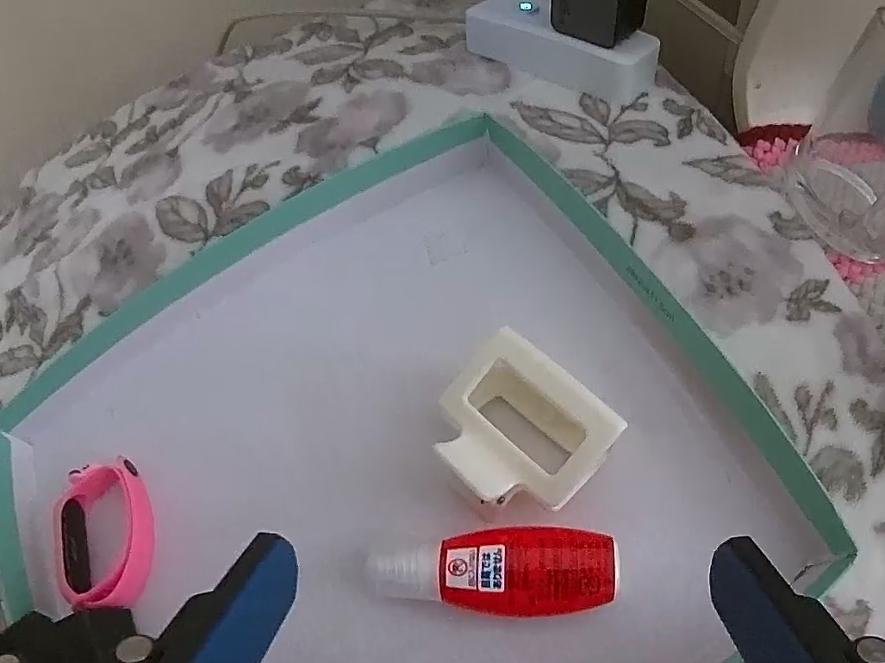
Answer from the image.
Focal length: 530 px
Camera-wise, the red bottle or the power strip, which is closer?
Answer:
red bottle
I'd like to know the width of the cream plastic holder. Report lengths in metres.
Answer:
0.051
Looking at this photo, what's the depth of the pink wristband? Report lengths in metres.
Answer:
0.154
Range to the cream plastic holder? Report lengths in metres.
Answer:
0.164
